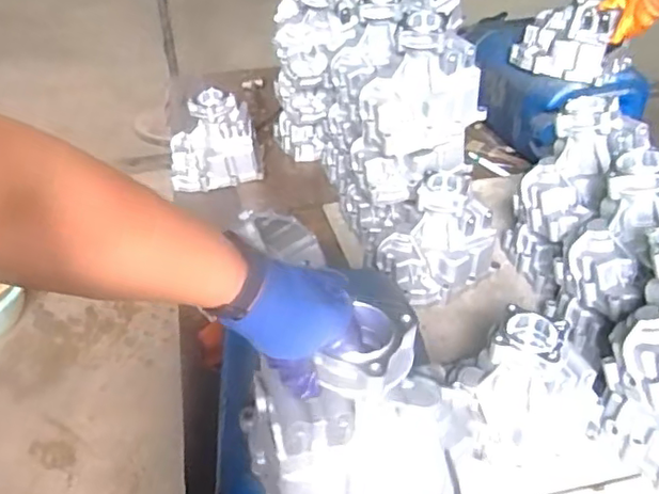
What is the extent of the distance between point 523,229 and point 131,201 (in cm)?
103.3

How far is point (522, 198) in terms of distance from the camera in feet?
4.055

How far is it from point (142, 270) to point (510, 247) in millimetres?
1071

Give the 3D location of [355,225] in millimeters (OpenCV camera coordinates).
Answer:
(53, -46, 1381)

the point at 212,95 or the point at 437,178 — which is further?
the point at 212,95

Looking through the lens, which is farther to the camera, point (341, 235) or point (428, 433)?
point (341, 235)

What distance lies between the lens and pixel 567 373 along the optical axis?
2.986ft

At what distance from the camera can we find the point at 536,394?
945 millimetres

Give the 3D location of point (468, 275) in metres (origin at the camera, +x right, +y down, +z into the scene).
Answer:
(0.265, 0.056, 1.242)

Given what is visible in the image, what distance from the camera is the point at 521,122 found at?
63.60 inches

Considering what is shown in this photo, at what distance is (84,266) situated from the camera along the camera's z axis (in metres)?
0.341

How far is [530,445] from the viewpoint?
3.025 feet

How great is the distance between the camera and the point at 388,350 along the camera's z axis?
552mm

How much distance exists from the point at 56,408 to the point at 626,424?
128.5 cm

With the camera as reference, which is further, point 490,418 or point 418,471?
point 490,418

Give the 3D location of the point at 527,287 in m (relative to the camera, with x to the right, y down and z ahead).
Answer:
(0.380, 0.079, 1.256)

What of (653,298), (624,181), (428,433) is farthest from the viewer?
(624,181)

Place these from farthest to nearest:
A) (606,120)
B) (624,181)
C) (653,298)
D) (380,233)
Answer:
(380,233) → (606,120) → (624,181) → (653,298)

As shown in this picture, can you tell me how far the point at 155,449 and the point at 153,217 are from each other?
1.228 meters

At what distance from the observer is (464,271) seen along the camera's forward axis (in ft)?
4.038

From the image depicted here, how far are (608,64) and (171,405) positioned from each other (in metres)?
1.317

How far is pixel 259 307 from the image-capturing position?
49.4 cm

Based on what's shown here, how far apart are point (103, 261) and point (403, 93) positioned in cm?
98.4
